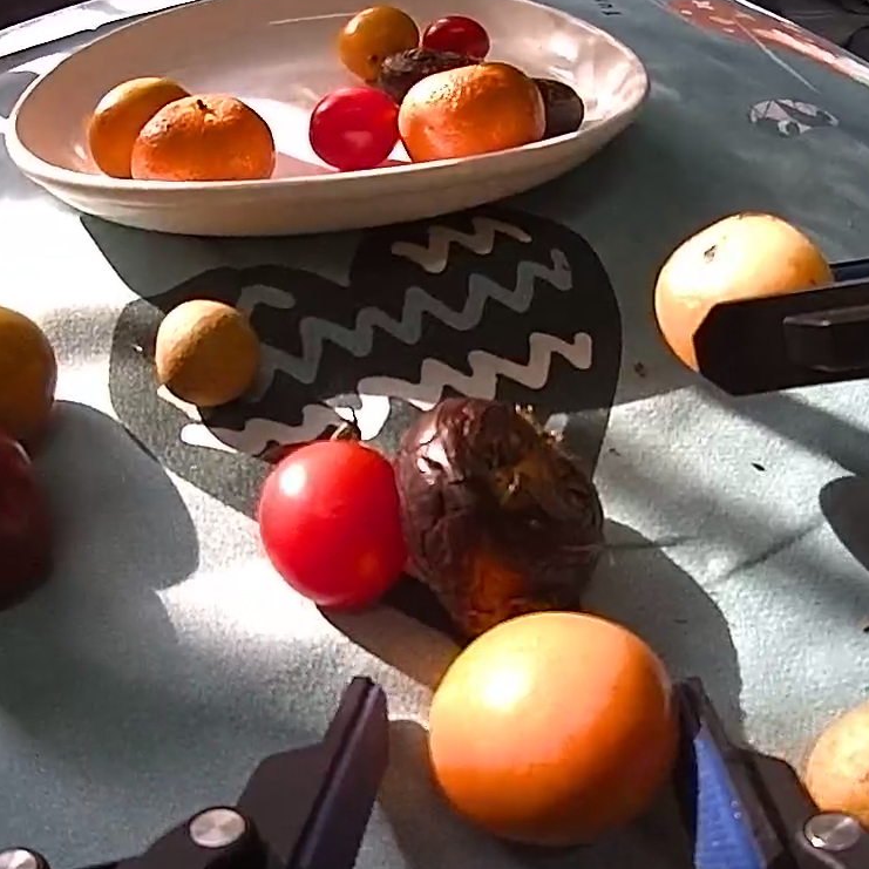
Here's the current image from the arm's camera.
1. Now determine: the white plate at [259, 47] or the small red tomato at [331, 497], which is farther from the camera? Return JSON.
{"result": "white plate"}
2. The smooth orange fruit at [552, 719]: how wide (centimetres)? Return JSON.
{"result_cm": 3.7}
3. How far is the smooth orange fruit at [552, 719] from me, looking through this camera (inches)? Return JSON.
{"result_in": 3.7}
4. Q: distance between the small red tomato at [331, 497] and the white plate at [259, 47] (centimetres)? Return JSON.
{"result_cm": 29.9}
